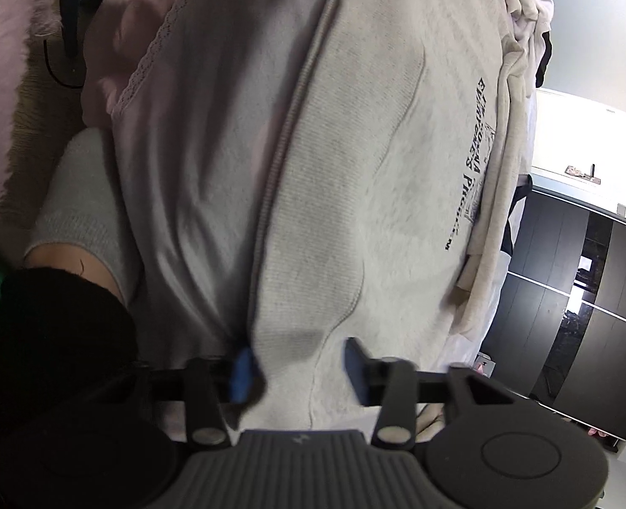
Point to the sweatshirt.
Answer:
(372, 176)

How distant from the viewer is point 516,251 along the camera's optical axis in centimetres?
214.9

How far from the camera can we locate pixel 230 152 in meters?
0.121

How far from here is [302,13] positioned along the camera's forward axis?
107mm

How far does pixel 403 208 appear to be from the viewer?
0.705 ft

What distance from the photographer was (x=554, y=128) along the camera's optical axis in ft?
6.202

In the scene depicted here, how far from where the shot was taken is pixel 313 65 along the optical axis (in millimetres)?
115

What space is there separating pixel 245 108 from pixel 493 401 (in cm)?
13.2

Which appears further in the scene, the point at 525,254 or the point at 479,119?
the point at 525,254

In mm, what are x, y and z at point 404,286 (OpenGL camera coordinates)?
(77, -27, -261)

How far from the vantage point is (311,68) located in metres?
0.115

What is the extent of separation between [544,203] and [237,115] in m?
2.707

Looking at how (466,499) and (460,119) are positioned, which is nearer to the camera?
(466,499)

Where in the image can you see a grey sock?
[80, 221]

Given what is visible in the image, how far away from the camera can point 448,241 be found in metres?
0.324

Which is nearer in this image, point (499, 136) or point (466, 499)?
point (466, 499)

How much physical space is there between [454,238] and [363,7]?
27.9cm

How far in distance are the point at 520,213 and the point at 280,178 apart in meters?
1.464

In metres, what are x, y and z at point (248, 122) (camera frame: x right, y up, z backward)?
(-0.025, 0.053, -0.118)
